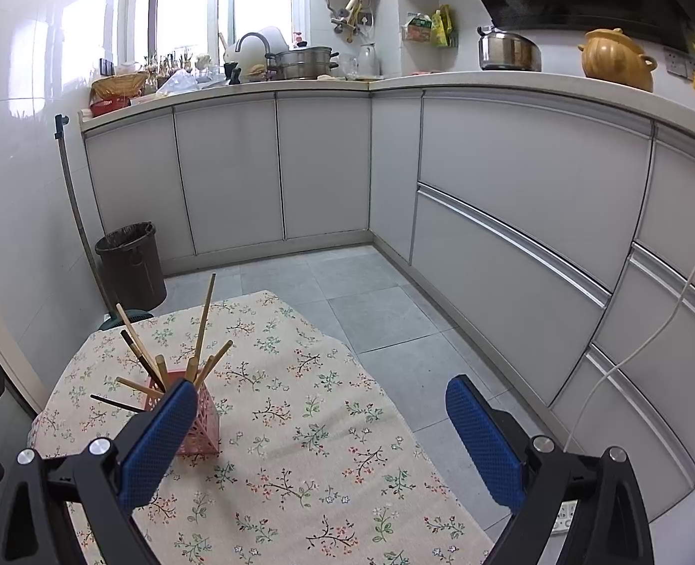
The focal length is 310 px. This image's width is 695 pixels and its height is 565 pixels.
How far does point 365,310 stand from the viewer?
107.7cm

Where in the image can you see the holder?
(200, 422)

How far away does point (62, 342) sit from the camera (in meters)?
0.609

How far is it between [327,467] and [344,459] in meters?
0.025

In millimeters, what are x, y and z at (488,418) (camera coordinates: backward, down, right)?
(-83, 42, 45)

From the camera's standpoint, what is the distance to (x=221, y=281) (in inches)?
48.06

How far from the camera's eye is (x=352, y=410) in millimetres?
409

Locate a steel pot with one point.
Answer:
(508, 50)

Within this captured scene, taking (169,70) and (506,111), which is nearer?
(506,111)

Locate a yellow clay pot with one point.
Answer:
(618, 59)

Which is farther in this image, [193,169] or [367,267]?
[367,267]

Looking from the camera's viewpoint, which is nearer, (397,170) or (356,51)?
(397,170)

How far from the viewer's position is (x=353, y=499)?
29.8cm

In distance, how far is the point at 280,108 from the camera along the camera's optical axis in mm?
1064

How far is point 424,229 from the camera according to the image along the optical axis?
1.034 metres

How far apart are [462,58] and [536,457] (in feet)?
5.800

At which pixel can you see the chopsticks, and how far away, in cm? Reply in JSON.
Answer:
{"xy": [200, 335], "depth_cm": 33.1}

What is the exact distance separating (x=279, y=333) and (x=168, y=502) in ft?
1.148

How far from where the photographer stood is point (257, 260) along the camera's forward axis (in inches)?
53.94

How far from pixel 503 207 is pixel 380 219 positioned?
726 millimetres

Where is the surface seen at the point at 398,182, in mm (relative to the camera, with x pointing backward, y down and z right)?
(-1138, -385, 198)
